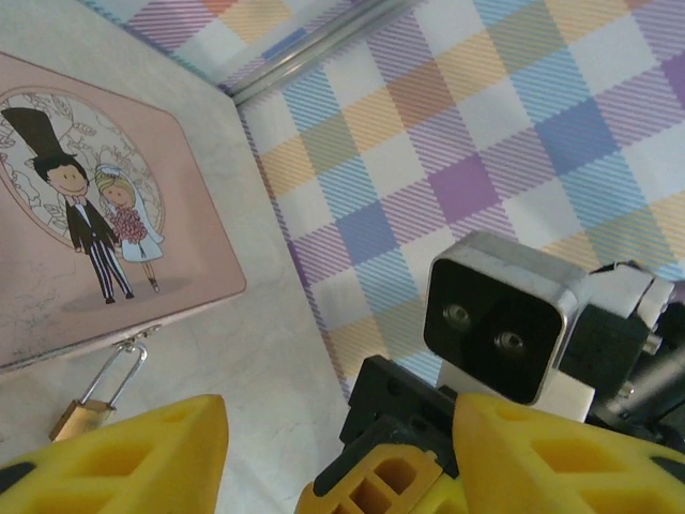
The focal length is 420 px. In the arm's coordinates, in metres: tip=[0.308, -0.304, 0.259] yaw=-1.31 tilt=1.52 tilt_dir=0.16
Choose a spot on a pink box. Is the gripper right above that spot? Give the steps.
Pink box: pixel (161, 183)
Where the gripper would land: below the picture
Offset right in the picture ≈ -0.028 m
Offset up in the picture ≈ 0.244 m
Picture right, in the arm's axes = (cos(yaw), sin(yaw)) = (cos(-1.31), sin(-1.31)) = (0.258, -0.966)
Picture up, in the arm's axes = (-sin(yaw), cos(yaw)) = (0.966, 0.258)
Move = offset right × picture right + offset up × picture up = -0.028 × (0.258, -0.966) + 0.244 × (0.966, 0.258) = (0.228, 0.090) m
Goal = tip + move = (0.308, -0.304) + (0.228, 0.090) = (0.536, -0.214) m
Distance to move = √(0.228² + 0.090²) = 0.245 m
Lined up (within 0.02 m)? 0.245 ≥ 0.02, so no
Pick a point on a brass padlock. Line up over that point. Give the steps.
Brass padlock: pixel (75, 417)
Where the gripper would land: below the picture
Offset right in the picture ≈ 0.043 m
Offset up in the picture ≈ 0.106 m
Picture right, in the arm's axes = (cos(yaw), sin(yaw)) = (cos(-1.31), sin(-1.31)) = (0.258, -0.966)
Picture up, in the arm's axes = (-sin(yaw), cos(yaw)) = (0.966, 0.258)
Move = offset right × picture right + offset up × picture up = 0.043 × (0.258, -0.966) + 0.106 × (0.966, 0.258) = (0.113, -0.014) m
Goal = tip + move = (0.308, -0.304) + (0.113, -0.014) = (0.421, -0.318) m
Distance to move = √(0.113² + (-0.014)²) = 0.114 m
Lined up before moving (within 0.02 m)? 0.114 ≥ 0.02, so no
